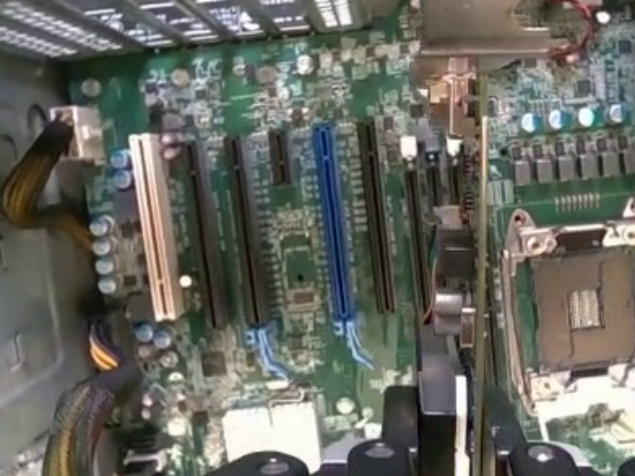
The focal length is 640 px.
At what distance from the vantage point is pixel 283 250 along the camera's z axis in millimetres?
309

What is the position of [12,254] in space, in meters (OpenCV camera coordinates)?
(-0.121, 0.006, 0.270)

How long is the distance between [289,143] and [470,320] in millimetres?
173

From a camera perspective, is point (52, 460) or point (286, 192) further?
point (286, 192)

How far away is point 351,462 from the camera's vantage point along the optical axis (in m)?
0.108

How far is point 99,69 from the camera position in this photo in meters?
0.310

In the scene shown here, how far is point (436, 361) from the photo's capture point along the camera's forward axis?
14.8 centimetres

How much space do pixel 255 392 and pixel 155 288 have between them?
2.74 inches

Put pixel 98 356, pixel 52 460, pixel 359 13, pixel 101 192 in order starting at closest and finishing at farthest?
pixel 52 460 < pixel 359 13 < pixel 98 356 < pixel 101 192

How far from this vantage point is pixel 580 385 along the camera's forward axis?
0.294 m

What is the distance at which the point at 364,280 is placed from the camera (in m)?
0.306

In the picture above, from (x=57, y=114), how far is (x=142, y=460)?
16.9cm

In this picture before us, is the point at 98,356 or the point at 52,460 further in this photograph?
the point at 98,356

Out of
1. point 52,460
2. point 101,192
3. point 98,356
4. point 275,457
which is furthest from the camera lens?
point 101,192

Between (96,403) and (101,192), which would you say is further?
(101,192)

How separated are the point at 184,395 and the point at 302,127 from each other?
14.2cm

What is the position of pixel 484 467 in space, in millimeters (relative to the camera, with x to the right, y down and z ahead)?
(35, 48, 130)

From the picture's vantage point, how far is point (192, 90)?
1.006 feet

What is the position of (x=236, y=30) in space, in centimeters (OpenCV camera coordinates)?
(-3.4, -9.0, 28.0)

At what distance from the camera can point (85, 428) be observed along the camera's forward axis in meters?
0.245

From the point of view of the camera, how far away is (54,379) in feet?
0.954

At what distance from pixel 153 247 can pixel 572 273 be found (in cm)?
19.6

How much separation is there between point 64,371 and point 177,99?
0.435 feet
